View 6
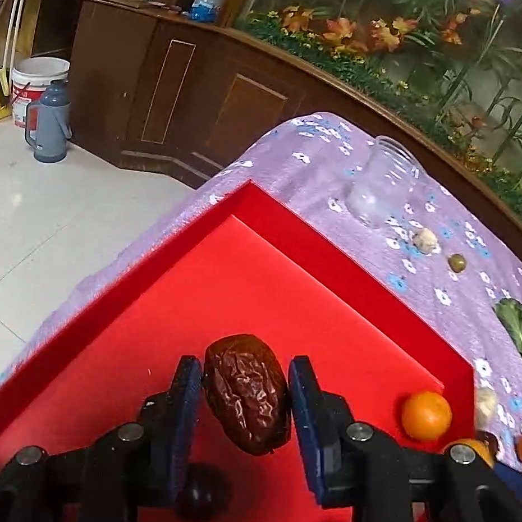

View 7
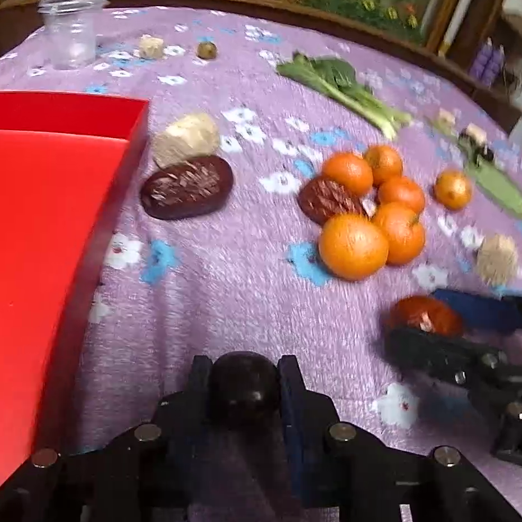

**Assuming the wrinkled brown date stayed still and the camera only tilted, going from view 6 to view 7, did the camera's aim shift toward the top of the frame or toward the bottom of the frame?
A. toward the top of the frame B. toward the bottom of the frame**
B

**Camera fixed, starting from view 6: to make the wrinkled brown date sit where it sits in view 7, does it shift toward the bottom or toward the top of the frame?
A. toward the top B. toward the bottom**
A

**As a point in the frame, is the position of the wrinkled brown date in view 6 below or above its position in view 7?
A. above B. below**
B

